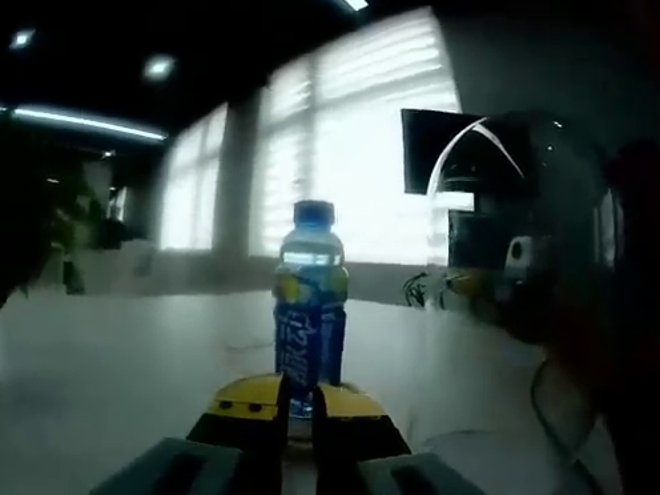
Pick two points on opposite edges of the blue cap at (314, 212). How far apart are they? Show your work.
Physical span ≈ 3.8 cm
Edges: (294, 211), (332, 214)
Span in pixels = √((332 - 294)² + (214 - 211)²) = 38 px
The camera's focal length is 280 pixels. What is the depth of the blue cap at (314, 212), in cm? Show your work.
Distance = focal length · physical span / span in pixels = 280 · 3.8 / 38 = 28.0 cm
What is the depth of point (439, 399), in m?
0.304
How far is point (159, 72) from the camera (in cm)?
247.2
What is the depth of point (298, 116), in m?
2.237
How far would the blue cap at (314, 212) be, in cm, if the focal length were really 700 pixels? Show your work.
Distance = focal length · physical span / span in pixels = 700 · 3.8 / 38 = 70.0 cm
